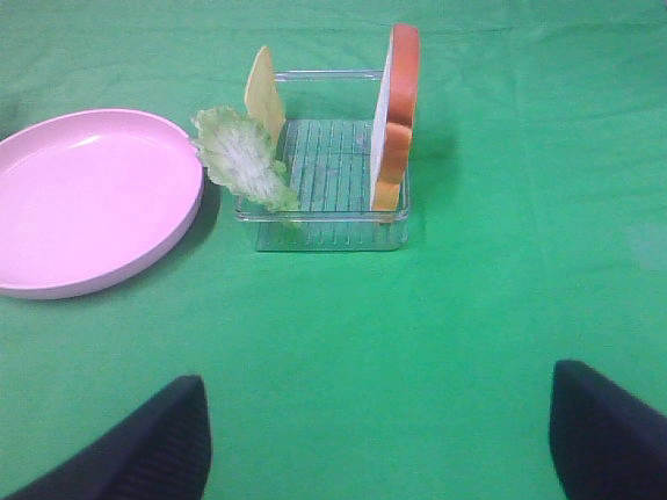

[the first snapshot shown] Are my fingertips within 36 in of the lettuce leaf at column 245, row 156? Yes
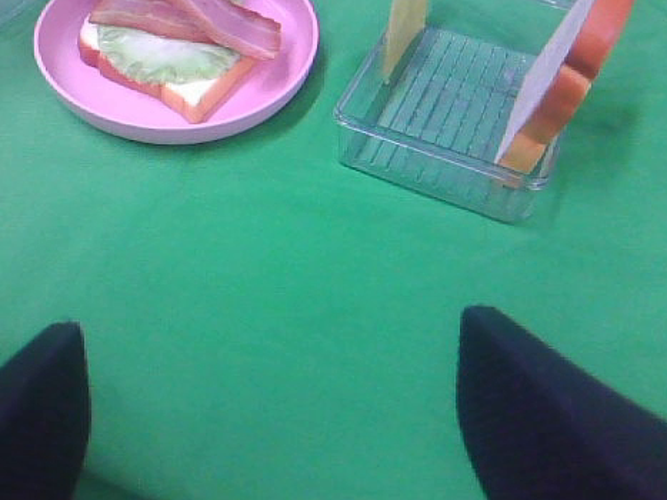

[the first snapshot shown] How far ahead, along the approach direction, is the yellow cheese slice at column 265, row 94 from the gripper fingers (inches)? 17.0
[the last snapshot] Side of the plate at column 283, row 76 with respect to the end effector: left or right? right
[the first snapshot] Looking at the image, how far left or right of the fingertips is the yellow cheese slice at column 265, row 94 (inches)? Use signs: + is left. 3.4
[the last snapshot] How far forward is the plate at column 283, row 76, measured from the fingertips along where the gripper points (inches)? 16.1
